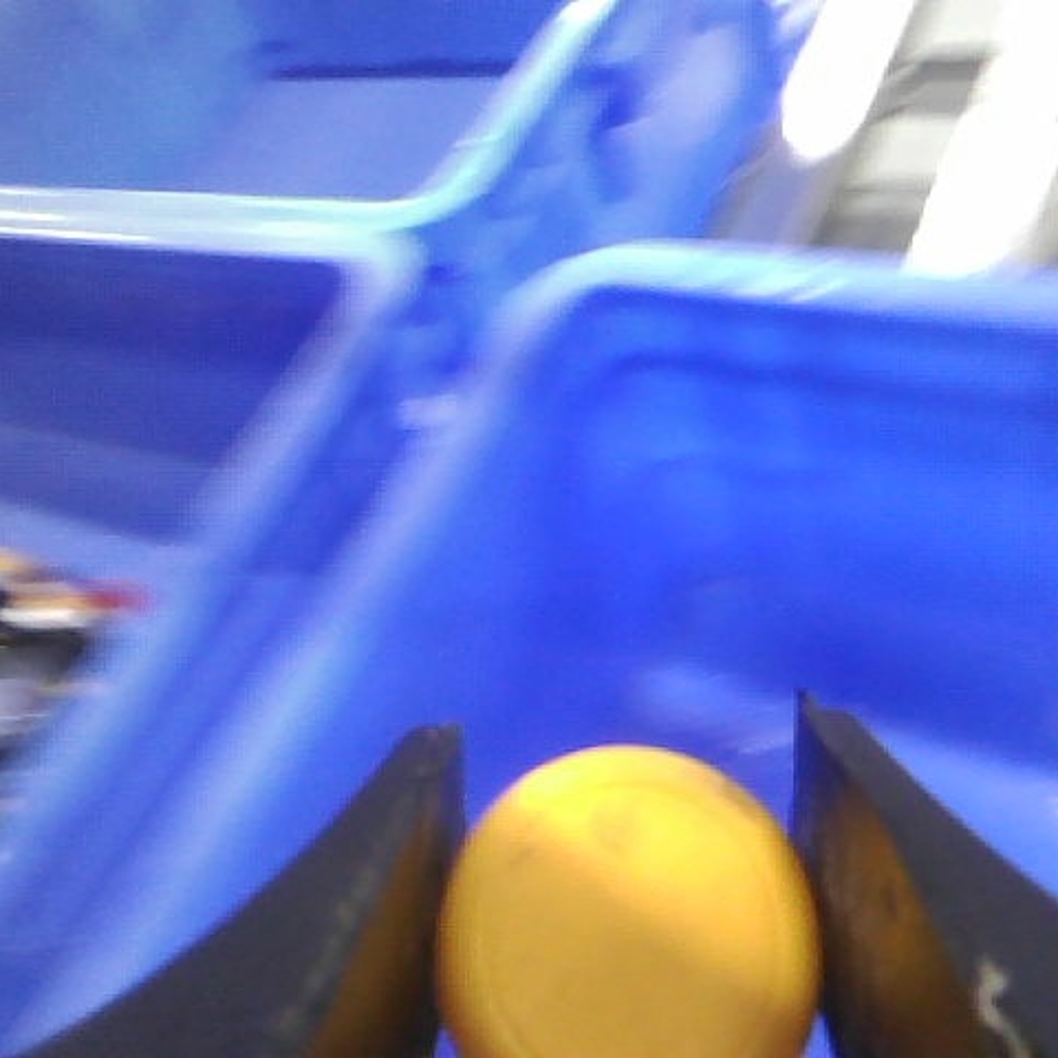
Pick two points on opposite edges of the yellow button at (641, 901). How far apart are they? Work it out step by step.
Physical size: about 3.3 cm
Opposite edges: (446, 901), (810, 901)
Apparent size = 810 - 446 = 364 px
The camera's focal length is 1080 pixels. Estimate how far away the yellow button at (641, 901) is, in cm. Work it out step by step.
Distance from the camera = focal length * physical size / apparent size = 1080 * 3.3 / 364 = 9.8 cm
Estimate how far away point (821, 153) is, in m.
0.57
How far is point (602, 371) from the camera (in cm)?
32.9
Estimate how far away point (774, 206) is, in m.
0.55
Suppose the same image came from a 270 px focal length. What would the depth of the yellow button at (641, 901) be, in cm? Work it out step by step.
Distance from the camera = focal length * physical size / apparent size = 270 * 3.3 / 364 = 2.4 cm
